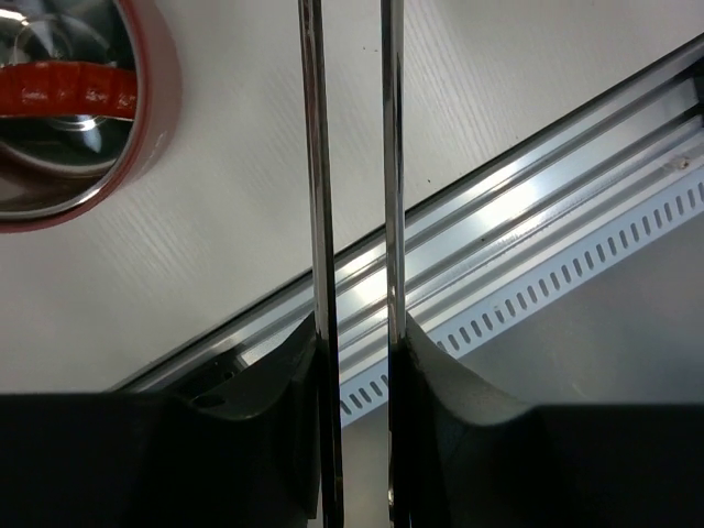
Question: How far is pixel (77, 300) from me, looking through this camera?
a) 6 centimetres
b) 10 centimetres
c) 17 centimetres
d) 30 centimetres
Answer: d)

Question: Depth difference? pixel (369, 347) vs. pixel (534, 23).
a) 4 centimetres
b) 2 centimetres
c) 3 centimetres
d) 6 centimetres
Answer: d)

Question: How much more distant than pixel (172, 87) is pixel (106, 150)?
a) 7 centimetres
b) 12 centimetres
c) 4 centimetres
Answer: c)

